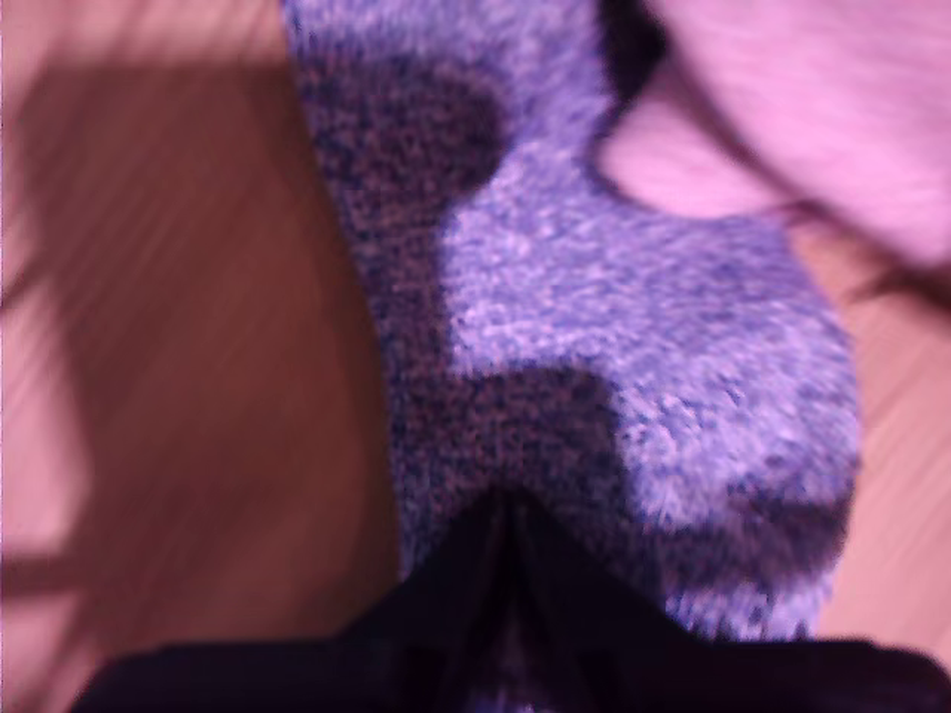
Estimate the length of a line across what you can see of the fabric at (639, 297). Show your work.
True span ≈ 8.2 cm
Edge pixels: (382, 353), (797, 263)
Apparent span = √((797 − 382)² + (353 − 263)²) = 425 px
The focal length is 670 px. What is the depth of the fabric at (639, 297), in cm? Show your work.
Depth = focal length × true span ÷ apparent span = 670 × 8.2 ÷ 425 = 12.9 cm
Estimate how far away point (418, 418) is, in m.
0.12
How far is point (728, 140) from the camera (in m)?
0.11
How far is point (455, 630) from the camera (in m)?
0.08
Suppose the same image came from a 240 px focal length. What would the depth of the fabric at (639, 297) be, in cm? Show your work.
Depth = focal length × true span ÷ apparent span = 240 × 8.2 ÷ 425 = 4.6 cm
